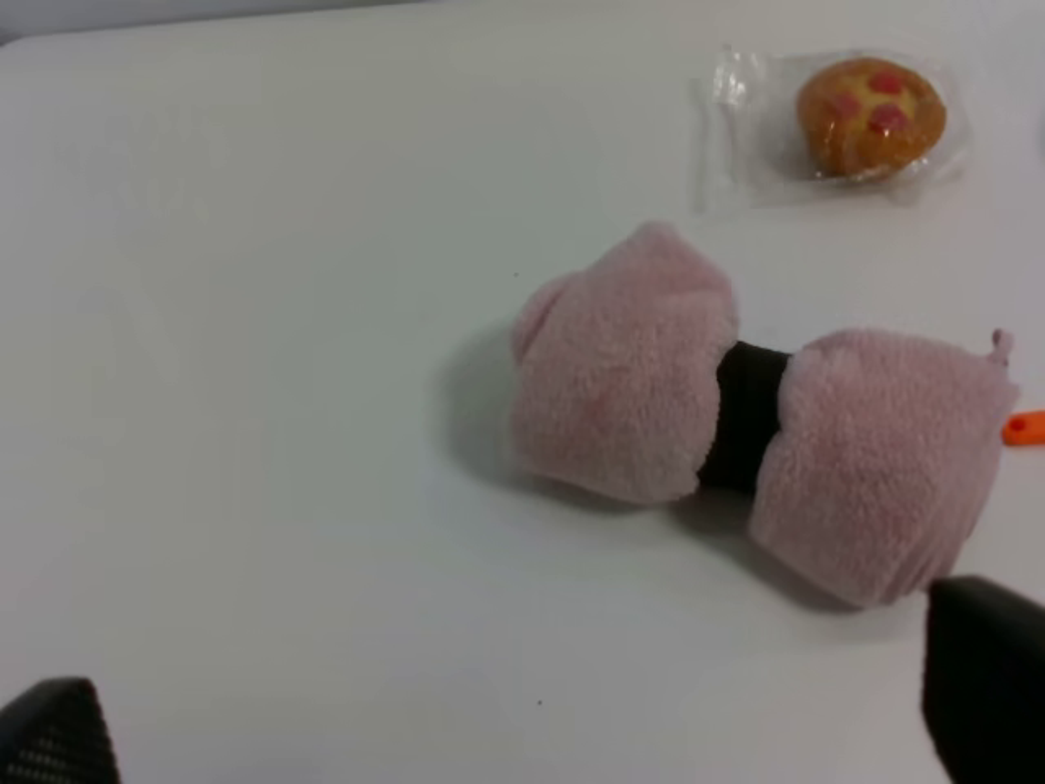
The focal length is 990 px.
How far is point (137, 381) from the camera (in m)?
0.470
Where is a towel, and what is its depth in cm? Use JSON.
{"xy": [760, 417], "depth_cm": 34.8}
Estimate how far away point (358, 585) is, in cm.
39.6
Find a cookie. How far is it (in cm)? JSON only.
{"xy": [869, 115], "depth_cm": 48.5}
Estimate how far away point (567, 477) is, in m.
0.383
